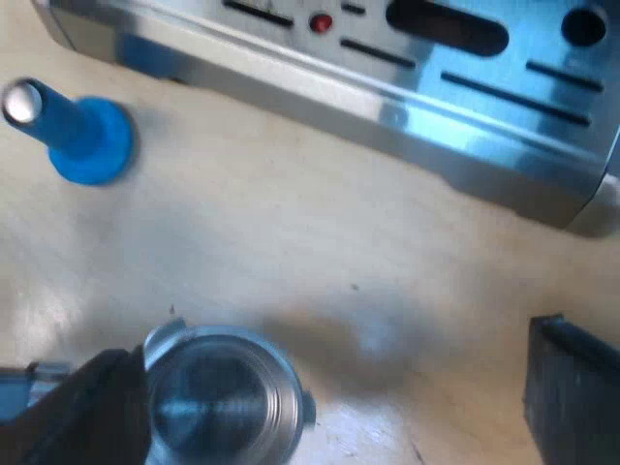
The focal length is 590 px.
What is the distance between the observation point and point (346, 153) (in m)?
0.328

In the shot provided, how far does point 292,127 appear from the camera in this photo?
1.097 feet

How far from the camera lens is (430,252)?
0.315 metres

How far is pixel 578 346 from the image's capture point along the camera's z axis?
9.0 centimetres

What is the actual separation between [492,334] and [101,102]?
0.249 metres

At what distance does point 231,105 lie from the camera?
1.119ft

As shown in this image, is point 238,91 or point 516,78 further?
point 238,91

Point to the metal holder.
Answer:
[218,401]

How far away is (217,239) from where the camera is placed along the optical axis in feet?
1.093

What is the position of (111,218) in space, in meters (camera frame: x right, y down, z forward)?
(-0.119, -0.014, 0.344)

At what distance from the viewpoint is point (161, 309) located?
333 millimetres

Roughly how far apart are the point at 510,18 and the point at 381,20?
57 mm

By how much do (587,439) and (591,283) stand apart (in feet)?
0.787

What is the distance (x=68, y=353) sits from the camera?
33.7 centimetres

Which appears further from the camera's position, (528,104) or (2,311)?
(2,311)

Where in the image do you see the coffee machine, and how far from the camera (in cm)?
(407,78), 26.9 cm

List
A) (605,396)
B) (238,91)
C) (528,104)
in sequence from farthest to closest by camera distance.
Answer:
1. (238,91)
2. (528,104)
3. (605,396)

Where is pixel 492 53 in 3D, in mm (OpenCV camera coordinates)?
(79, -86, 270)
